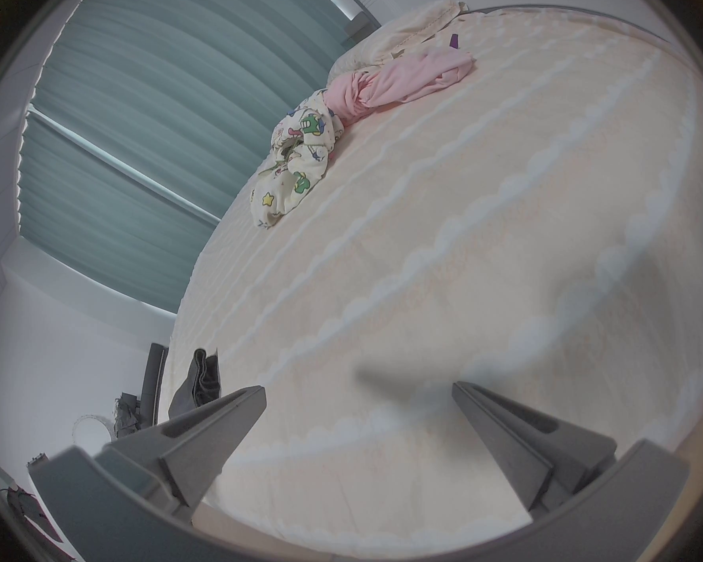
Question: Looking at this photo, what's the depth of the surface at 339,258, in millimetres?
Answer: 188 millimetres

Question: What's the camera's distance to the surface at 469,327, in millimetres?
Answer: 95 millimetres

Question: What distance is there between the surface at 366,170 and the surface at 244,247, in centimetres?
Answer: 34 centimetres

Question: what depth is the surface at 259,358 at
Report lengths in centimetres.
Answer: 21 centimetres

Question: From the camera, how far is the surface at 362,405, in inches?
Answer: 4 inches

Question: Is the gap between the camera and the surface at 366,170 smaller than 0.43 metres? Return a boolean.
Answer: true

